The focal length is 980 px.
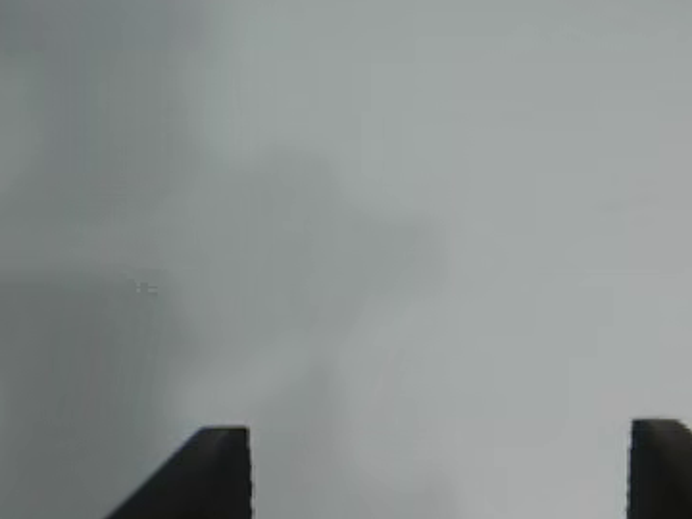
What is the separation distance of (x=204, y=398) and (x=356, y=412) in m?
0.06

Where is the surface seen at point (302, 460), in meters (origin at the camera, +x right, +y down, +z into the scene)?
(-0.016, 0.074, 0.365)

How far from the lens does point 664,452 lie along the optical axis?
0.339 feet

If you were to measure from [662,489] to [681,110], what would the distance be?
0.34m

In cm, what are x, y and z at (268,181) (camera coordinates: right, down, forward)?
(-3.2, -3.2, 41.2)

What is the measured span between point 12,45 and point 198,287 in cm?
13.1

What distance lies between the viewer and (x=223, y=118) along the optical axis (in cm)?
42.6

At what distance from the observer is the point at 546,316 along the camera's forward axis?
379 millimetres

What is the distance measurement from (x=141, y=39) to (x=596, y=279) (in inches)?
8.55

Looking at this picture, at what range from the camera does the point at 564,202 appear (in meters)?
0.40

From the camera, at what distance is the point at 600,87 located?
416 millimetres

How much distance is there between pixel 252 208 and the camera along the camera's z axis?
1.339ft

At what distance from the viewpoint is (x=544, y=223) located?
395 millimetres

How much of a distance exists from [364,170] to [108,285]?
112 mm

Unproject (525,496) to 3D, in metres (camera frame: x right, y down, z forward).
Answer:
(0.064, 0.085, 0.351)

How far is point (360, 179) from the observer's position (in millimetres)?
410

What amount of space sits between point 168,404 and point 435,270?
11.4 cm

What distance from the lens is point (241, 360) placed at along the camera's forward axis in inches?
15.08
